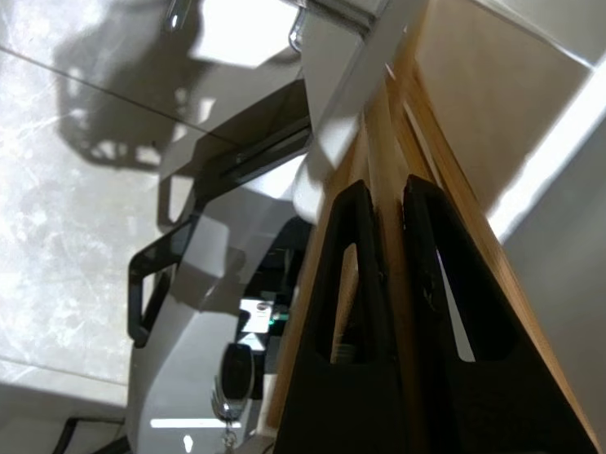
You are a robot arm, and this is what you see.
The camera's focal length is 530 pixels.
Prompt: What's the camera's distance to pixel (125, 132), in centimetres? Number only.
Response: 77.1

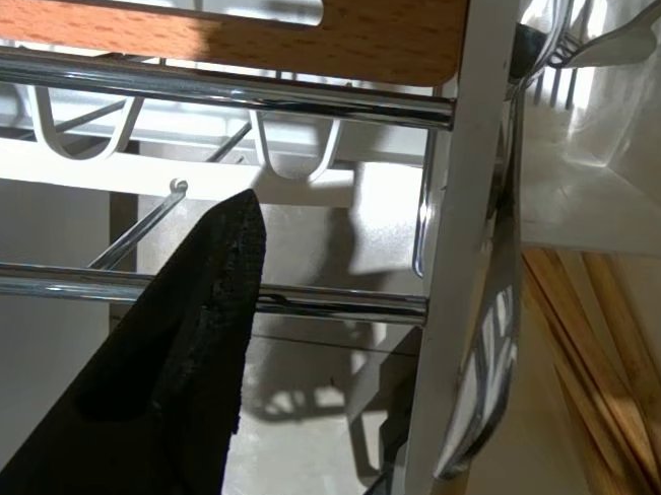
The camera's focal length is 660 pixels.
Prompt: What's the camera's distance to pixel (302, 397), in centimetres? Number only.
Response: 82.8

